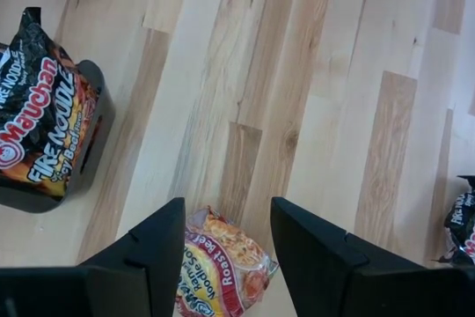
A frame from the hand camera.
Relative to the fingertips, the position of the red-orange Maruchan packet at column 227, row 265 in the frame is lower.
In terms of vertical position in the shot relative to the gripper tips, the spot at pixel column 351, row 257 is further down.
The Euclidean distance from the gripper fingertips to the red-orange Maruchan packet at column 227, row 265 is 18.9 centimeters.
